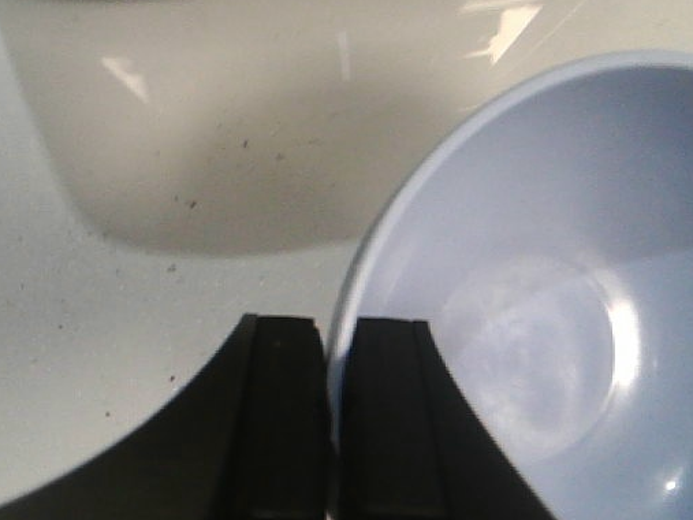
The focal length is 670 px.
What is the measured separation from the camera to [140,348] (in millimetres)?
238

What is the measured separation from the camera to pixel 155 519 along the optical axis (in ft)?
0.216

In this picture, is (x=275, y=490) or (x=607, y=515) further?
(x=607, y=515)

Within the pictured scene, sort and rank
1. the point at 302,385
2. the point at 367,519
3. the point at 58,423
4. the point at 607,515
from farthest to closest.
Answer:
1. the point at 58,423
2. the point at 607,515
3. the point at 302,385
4. the point at 367,519

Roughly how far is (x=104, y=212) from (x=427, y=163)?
15.3 cm

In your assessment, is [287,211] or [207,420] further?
[287,211]

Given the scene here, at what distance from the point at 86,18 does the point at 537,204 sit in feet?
0.601

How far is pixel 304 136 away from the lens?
0.808 feet

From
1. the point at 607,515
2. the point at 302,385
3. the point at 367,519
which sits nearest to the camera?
the point at 367,519

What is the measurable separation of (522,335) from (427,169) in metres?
0.067

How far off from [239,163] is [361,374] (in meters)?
0.161

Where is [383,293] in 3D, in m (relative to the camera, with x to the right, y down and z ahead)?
(0.008, 0.007, 0.149)

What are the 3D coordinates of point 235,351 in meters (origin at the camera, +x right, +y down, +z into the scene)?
(-0.017, 0.014, 0.101)

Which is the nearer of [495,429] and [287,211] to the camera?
[495,429]

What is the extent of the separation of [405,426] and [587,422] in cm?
10.9

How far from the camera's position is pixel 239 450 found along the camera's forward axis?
82 millimetres

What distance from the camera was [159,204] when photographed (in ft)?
0.795

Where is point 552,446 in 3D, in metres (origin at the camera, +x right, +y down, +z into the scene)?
(0.053, 0.048, 0.178)

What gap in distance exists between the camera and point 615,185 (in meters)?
0.161

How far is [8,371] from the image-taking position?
236 mm

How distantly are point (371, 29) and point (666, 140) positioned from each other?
132 mm

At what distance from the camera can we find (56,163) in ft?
0.793

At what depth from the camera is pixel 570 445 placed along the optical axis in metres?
0.178
